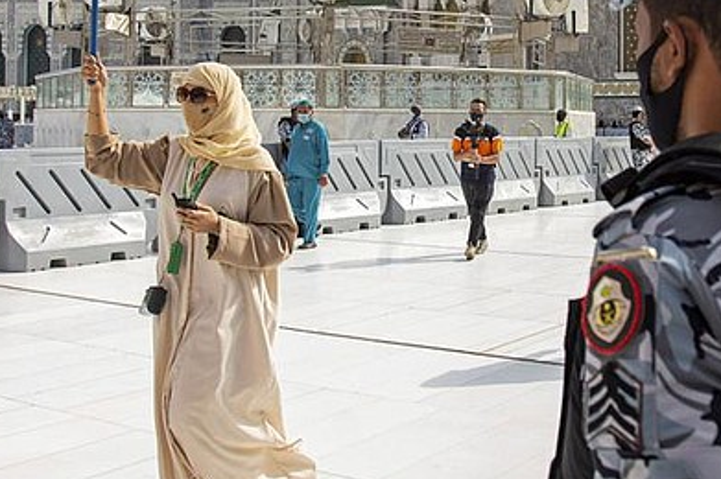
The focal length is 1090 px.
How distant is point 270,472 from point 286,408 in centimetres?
172

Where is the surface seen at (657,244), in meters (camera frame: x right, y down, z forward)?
(0.32, 0.01, 1.17)

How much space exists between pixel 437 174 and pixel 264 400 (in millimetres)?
11482

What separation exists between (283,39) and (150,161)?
2601 cm

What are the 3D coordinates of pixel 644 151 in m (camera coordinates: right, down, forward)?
(4.05, -1.24, 15.26)

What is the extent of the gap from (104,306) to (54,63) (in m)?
52.1

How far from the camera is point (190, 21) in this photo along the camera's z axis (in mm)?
25373

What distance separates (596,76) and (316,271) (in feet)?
74.9

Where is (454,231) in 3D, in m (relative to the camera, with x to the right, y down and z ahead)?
(1.15, -0.10, 13.30)

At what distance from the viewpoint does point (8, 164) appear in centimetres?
1001

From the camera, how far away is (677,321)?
1.15m

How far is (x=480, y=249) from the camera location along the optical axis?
10914mm

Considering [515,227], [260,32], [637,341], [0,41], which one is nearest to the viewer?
[637,341]

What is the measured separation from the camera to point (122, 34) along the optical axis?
22.6 m

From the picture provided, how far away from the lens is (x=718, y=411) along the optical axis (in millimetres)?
1149

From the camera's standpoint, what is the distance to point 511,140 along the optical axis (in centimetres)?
1624

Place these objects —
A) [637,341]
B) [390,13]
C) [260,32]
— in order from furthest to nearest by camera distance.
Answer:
1. [260,32]
2. [390,13]
3. [637,341]

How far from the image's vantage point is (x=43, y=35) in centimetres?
6058

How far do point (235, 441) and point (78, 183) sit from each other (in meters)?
7.61

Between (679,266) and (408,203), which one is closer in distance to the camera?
(679,266)

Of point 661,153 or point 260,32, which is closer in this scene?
point 661,153

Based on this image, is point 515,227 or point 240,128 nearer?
point 240,128

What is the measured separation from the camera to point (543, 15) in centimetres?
2202
